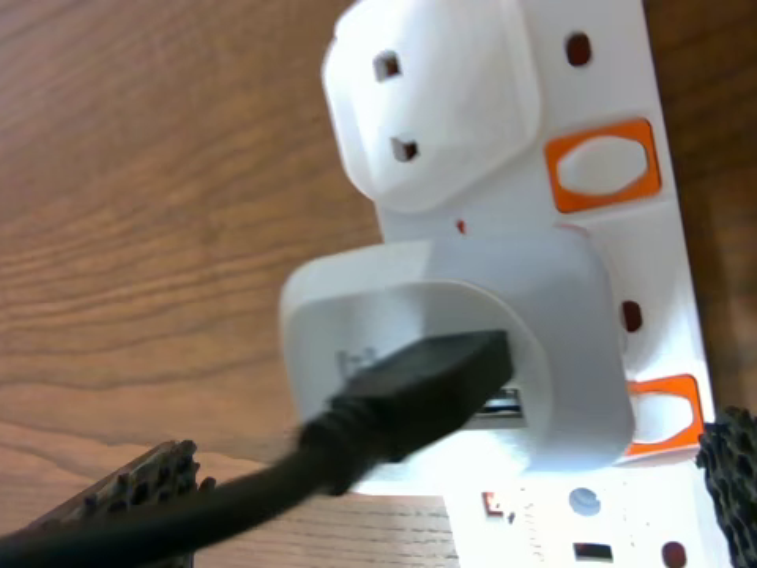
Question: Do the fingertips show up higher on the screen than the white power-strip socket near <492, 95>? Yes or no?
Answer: No.

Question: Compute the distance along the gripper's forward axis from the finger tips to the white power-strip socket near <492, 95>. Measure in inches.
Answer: Around 1.5 in to go.

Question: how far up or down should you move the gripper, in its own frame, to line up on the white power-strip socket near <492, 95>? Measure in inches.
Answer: It's 2.5 in up in the gripper's frame.

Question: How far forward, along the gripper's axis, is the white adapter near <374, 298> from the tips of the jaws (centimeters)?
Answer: 0.9 cm from the fingertips.

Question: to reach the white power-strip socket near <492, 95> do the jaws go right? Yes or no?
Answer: yes

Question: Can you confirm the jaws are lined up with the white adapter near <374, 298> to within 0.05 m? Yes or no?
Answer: yes

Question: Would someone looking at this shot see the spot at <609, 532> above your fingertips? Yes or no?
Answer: No.

